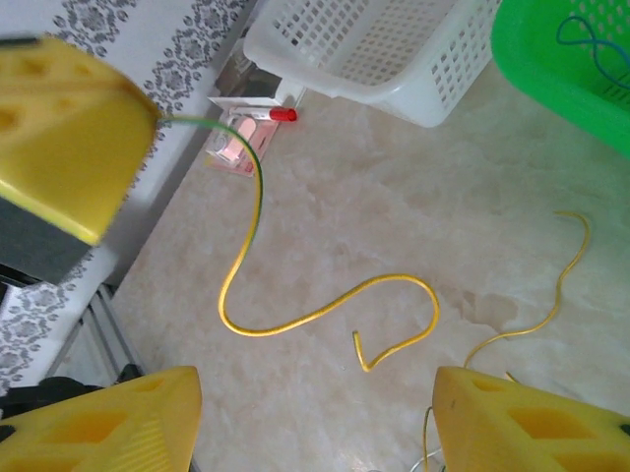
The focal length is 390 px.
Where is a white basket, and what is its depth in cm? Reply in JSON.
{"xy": [366, 59], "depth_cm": 44.5}
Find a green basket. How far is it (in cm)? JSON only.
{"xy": [594, 103], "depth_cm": 18.8}
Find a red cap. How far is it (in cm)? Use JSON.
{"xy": [277, 113], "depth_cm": 49.7}
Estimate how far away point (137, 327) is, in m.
0.55
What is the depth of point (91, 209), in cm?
9.8
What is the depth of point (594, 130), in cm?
18.8
